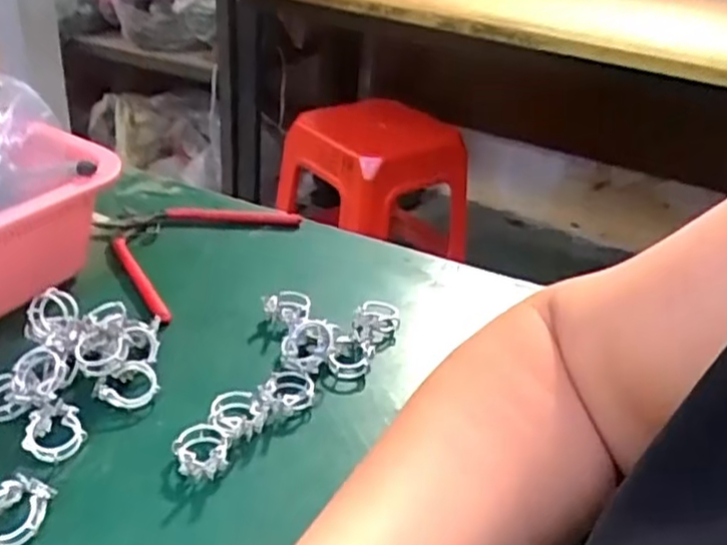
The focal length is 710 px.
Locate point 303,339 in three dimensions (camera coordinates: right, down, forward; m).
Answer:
(-0.035, 0.039, 0.417)

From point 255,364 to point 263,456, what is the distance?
72 millimetres

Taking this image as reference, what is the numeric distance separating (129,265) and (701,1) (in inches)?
78.14

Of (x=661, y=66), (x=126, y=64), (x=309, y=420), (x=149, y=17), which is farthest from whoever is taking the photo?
(x=126, y=64)

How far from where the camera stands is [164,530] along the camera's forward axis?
0.32m

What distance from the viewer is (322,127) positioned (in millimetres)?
1390

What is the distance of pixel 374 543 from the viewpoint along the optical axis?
238 mm

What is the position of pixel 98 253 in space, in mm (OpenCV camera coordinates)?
(-182, -13, 487)

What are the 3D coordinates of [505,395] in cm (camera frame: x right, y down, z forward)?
(5.9, 5.1, 29.5)

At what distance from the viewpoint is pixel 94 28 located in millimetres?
1646

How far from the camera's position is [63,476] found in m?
0.33

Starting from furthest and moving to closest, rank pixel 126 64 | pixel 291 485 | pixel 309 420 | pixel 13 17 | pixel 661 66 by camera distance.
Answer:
pixel 126 64
pixel 661 66
pixel 13 17
pixel 309 420
pixel 291 485

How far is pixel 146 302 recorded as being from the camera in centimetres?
44.5

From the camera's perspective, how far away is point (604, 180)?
2035 millimetres

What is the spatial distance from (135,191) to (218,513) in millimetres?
322

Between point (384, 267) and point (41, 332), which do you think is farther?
point (384, 267)

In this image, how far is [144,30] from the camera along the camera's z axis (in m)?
1.61

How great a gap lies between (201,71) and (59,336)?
1297mm

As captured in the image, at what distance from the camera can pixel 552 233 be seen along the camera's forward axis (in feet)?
6.88

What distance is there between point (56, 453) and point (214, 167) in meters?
1.53

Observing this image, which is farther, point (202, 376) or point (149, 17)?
point (149, 17)

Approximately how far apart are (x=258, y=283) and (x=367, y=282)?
7.5cm
